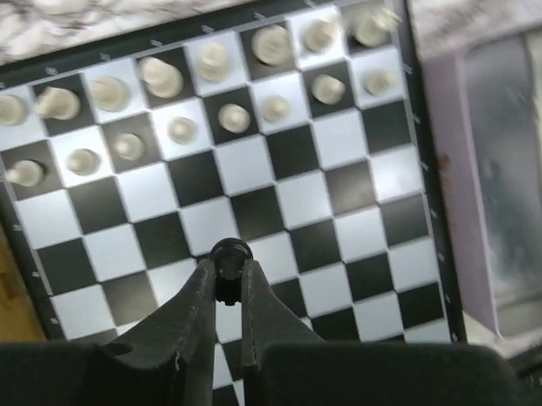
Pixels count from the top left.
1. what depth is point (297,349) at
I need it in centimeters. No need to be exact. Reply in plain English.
In camera coordinates, point (297,349) has a depth of 3 cm.
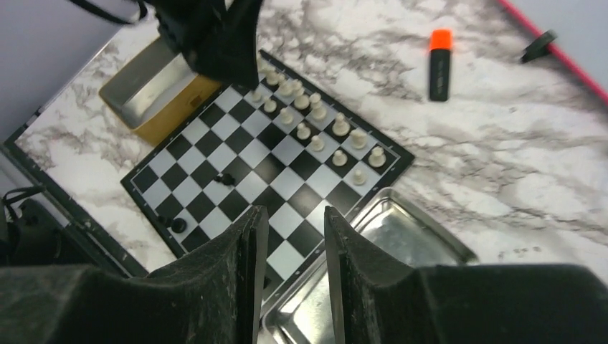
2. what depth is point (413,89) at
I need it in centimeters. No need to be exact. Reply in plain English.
In camera coordinates, point (413,89) has a depth of 41 cm.
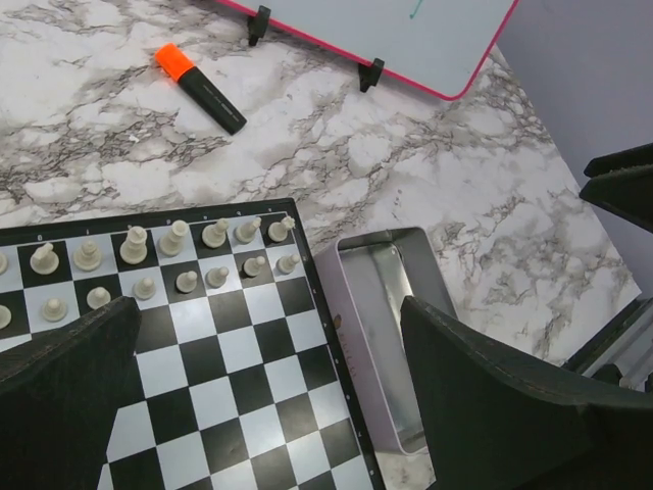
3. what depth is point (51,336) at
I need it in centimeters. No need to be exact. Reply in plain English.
In camera coordinates, point (51,336) has a depth of 10 cm.
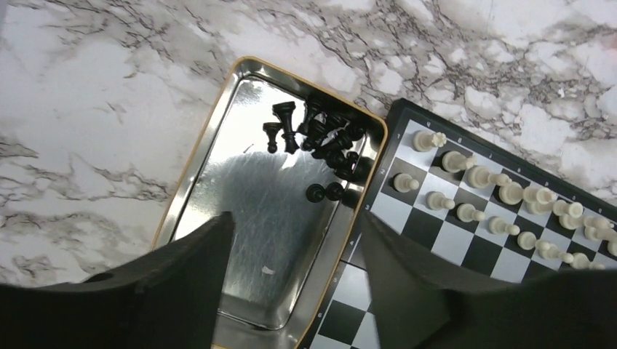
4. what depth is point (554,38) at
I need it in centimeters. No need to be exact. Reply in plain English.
In camera coordinates, point (554,38) has a depth of 29 cm.
